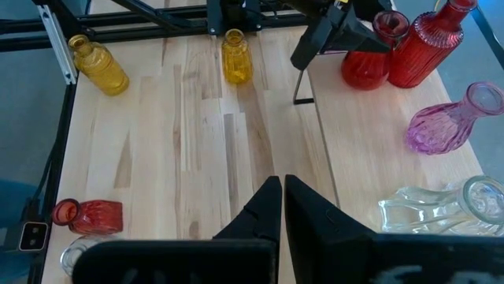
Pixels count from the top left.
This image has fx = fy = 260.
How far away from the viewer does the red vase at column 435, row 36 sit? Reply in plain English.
Depth: 29.9 centimeters.
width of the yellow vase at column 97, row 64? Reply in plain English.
Around 6.0 centimeters across.
